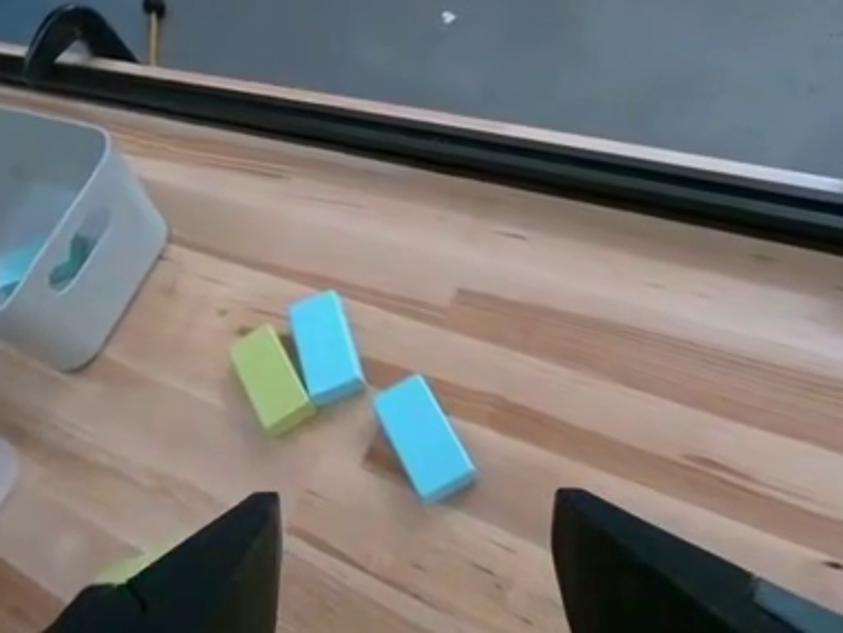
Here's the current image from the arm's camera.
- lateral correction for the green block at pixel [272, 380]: left
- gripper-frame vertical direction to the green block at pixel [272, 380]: down
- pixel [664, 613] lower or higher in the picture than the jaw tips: lower
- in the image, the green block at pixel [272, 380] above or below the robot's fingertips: above
